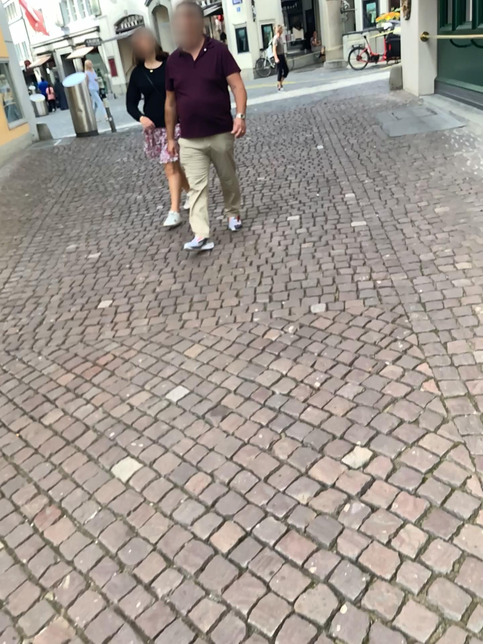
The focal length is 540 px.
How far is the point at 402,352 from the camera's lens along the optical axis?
8.27 feet

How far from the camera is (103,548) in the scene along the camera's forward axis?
1854mm

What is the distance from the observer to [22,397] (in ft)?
9.36

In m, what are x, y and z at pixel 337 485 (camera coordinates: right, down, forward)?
(0.34, 0.59, 1.88)

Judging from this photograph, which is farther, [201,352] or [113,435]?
[201,352]

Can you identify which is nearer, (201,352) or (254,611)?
(254,611)

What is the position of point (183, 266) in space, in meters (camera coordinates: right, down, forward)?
(-0.42, -0.36, 4.01)

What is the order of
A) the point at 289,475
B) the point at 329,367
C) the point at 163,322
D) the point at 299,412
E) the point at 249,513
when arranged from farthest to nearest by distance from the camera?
the point at 163,322 > the point at 329,367 > the point at 299,412 > the point at 289,475 > the point at 249,513

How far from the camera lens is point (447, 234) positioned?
3.61 meters

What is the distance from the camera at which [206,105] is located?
4.03 m

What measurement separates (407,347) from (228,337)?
0.94 metres

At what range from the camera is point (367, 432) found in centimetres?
208

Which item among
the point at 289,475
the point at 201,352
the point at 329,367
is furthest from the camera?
the point at 201,352

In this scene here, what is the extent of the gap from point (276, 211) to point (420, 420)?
2858mm

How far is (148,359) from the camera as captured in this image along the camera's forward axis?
291 cm

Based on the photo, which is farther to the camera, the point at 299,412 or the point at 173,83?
the point at 173,83

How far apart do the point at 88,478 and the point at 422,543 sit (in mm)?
1291

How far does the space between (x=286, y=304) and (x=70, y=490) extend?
1579mm

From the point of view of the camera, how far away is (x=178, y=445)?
224 cm

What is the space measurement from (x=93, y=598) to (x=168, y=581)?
246 mm

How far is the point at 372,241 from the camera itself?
3.78m

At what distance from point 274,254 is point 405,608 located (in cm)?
271

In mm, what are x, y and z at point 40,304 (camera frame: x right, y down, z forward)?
(-1449, -77, 3912)
